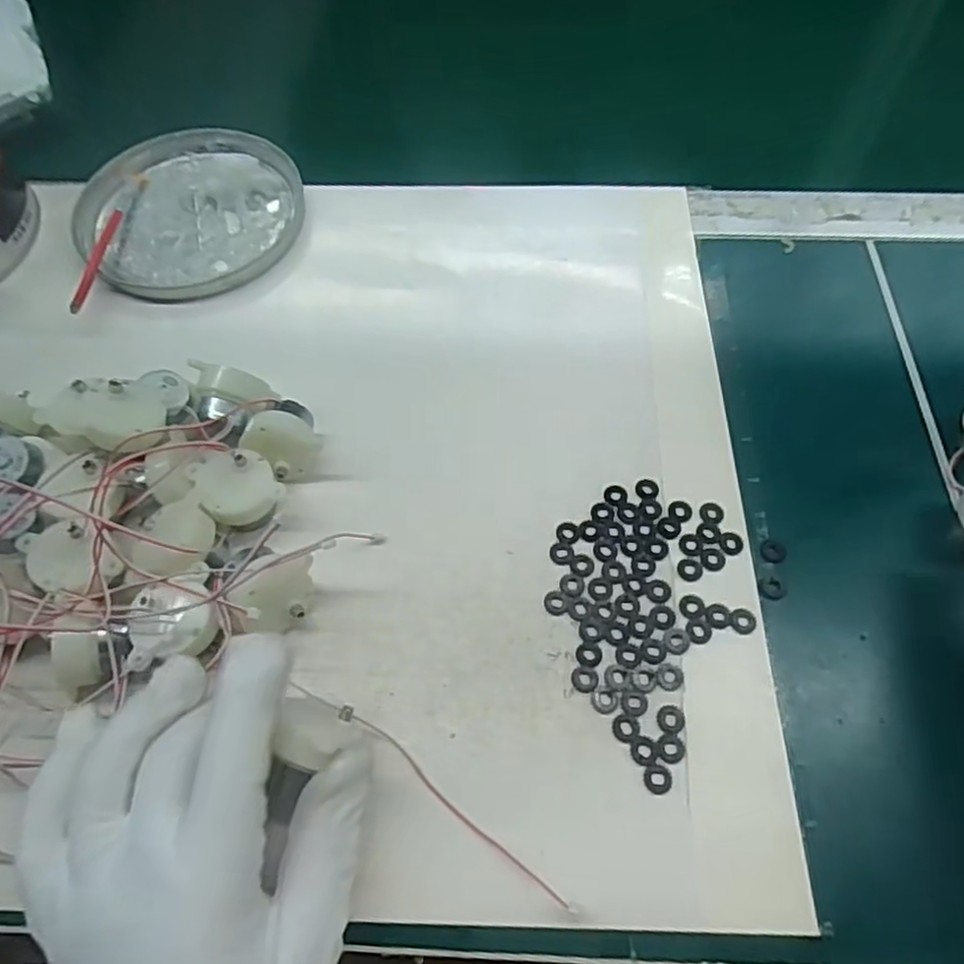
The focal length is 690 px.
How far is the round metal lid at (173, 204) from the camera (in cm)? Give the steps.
Edge pixels: (71, 217), (304, 217)
Real size ~ 13.9 cm
Size in pixels = 304 - 71 = 233 px
Distance = focal length * real size / size in pixels = 690 * 13.9 / 233 = 41.2 cm
